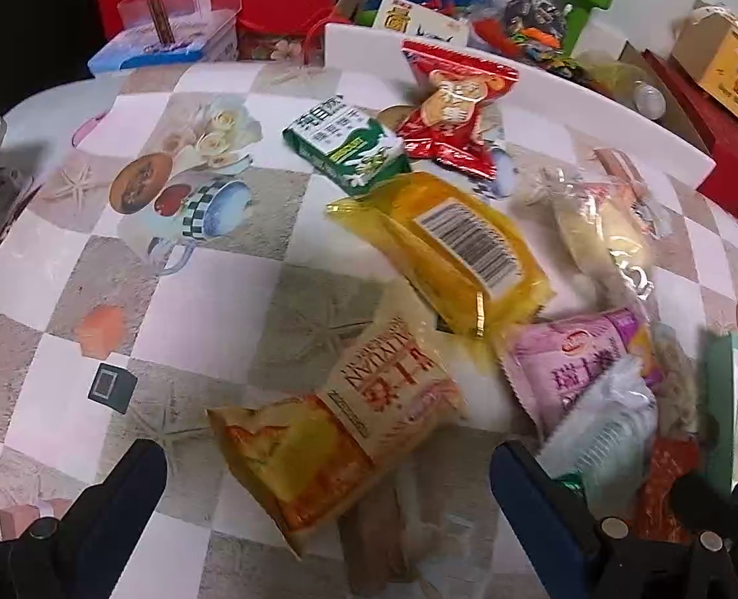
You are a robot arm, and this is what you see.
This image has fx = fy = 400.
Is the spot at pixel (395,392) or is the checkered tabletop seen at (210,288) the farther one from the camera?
checkered tabletop seen at (210,288)

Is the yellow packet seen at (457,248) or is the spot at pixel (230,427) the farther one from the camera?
yellow packet seen at (457,248)

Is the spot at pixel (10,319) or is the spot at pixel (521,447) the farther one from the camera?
spot at pixel (10,319)

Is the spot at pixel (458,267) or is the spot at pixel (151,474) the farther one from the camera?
spot at pixel (458,267)

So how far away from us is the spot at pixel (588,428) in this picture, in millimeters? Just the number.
137

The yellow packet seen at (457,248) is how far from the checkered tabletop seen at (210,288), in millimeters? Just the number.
120

